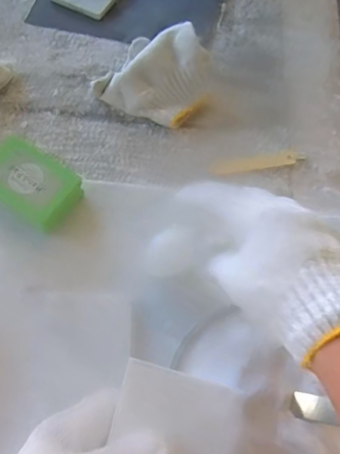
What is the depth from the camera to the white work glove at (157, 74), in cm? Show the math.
Edge pixels: (107, 104), (191, 23)
Physical size across the view ≈ 12.8 cm
Size in pixels = sqrt((191 - 107)^2 + (104 - 23)^2) = 117 px
Focal length ≈ 470 px
Distance = focal length * physical size / size in pixels = 470 * 12.8 / 117 = 51.4 cm
